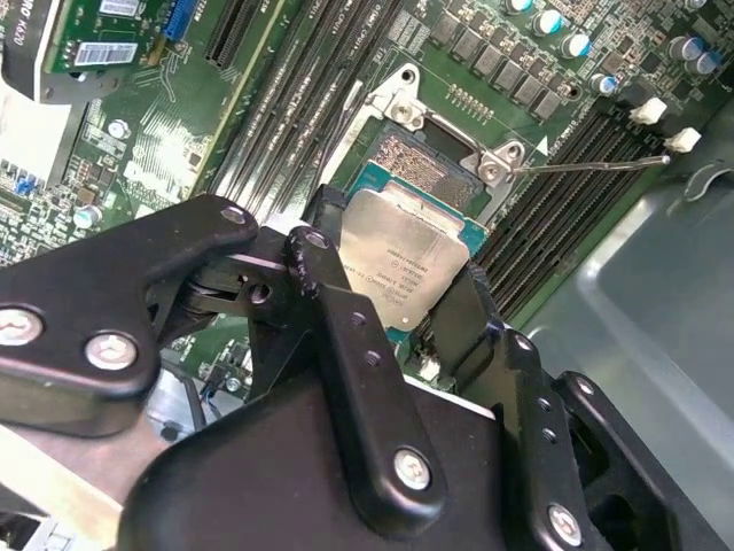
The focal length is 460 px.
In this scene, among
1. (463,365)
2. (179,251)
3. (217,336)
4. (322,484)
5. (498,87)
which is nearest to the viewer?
(322,484)

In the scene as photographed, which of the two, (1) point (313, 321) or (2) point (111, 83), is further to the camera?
(2) point (111, 83)

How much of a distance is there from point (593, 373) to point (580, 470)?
0.297ft

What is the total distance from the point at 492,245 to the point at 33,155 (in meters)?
0.207

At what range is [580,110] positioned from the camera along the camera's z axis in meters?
0.191

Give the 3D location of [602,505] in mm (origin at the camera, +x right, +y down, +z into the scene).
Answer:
(52, 51, 98)

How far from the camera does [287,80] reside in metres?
0.183

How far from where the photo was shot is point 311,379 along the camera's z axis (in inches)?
3.13

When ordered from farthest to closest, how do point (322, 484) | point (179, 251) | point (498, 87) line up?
point (498, 87), point (179, 251), point (322, 484)

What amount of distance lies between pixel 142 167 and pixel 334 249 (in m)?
0.132

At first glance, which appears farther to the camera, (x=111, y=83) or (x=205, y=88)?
(x=205, y=88)

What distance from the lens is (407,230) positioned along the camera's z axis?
142 millimetres

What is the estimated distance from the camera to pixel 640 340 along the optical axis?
0.174 m

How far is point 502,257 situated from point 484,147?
0.177 feet

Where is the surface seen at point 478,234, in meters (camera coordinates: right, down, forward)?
(0.037, -0.012, 0.148)

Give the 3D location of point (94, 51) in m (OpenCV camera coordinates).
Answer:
(-0.080, -0.065, 0.133)

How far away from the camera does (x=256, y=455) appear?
6.2 cm

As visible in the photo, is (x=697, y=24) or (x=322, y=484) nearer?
(x=322, y=484)

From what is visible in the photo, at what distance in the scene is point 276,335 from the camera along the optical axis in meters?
0.110

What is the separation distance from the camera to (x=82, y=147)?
198mm

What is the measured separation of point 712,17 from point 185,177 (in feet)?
0.742

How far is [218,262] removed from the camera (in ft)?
0.329
